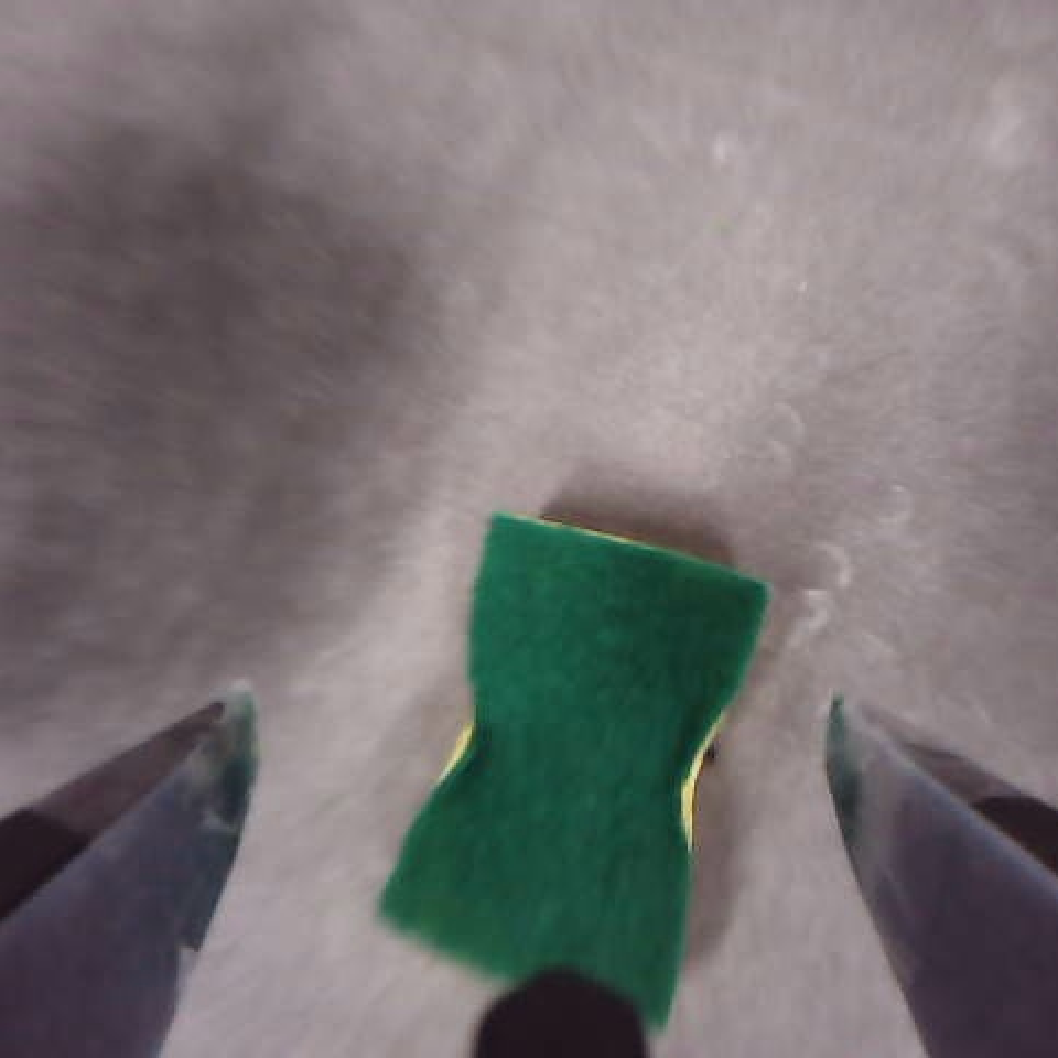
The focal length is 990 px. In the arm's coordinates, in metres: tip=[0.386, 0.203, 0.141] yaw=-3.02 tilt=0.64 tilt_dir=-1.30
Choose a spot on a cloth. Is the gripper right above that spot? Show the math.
Cloth: pixel (583, 761)
Where the gripper would land: (586, 749)
Error right in the image ≈ -0.001 m
Error up in the image ≈ -0.003 m
Image right, in the arm's axes = (cos(yaw), sin(yaw)) = (cos(-3.02), sin(-3.02)) = (-0.993, -0.121)
Image up, in the arm's axes = (-sin(yaw), cos(yaw)) = (0.121, -0.993)
Move = error right × image right + error up × image up = -0.001 × (-0.993, -0.121) + (-0.003) × (0.121, -0.993) = (0.001, 0.003) m
Target = tip + move = (0.386, 0.203) + (0.001, 0.003) = (0.387, 0.206) m
Length of the move = √(0.001² + 0.003²) = 0.003 m
Lined up (within 0.02 m)? 0.003 < 0.02, so yes
